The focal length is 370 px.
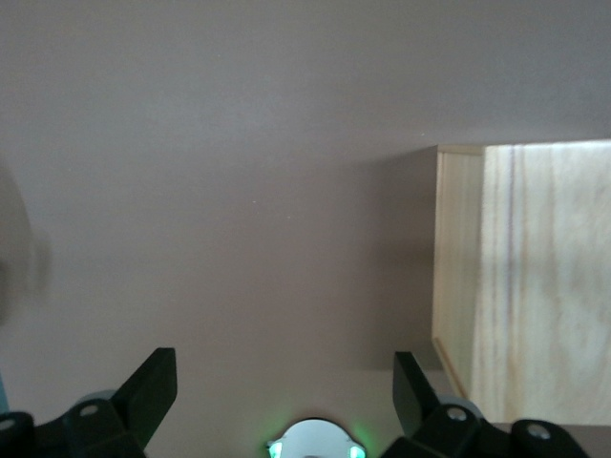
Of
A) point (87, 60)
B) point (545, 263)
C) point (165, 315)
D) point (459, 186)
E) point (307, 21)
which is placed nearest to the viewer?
point (545, 263)

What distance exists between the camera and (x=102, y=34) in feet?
1.997

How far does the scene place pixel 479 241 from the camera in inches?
16.53

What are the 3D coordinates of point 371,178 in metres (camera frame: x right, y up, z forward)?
(0.106, 0.091, 0.619)

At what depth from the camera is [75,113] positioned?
643 mm

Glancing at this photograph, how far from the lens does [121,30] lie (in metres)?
0.604

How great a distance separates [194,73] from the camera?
0.609 metres

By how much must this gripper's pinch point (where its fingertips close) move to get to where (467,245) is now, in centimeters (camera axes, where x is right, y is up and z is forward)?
(21.1, 4.6, 30.1)

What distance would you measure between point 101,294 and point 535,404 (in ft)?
2.431

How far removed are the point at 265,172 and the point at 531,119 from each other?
1.417 feet

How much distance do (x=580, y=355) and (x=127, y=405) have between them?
19.92 inches

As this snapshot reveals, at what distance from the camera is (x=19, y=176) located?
0.681 meters

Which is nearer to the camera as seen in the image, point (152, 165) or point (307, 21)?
point (307, 21)

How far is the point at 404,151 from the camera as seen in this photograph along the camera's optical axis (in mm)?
604

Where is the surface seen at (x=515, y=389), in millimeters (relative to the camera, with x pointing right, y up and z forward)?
(255, -193, 452)

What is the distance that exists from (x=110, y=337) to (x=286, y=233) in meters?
0.426

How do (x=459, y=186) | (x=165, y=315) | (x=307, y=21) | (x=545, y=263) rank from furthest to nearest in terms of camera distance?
(x=165, y=315) > (x=307, y=21) > (x=459, y=186) > (x=545, y=263)

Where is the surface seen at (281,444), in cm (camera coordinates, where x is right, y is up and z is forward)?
(-5.4, -42.1, 73.2)

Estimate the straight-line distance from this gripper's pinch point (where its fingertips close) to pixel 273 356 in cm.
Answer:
57.9

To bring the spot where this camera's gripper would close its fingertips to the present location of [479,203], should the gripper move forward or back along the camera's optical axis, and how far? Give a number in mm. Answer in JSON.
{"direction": "forward", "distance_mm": 252}

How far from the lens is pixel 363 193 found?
0.626 metres

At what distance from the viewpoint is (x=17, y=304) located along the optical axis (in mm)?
744

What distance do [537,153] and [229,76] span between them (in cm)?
46.3

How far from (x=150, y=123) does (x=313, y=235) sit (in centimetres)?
34.2

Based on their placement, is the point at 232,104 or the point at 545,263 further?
the point at 232,104

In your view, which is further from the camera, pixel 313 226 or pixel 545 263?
pixel 313 226

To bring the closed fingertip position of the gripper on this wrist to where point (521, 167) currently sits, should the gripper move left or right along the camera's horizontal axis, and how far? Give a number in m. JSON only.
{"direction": "right", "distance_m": 0.238}
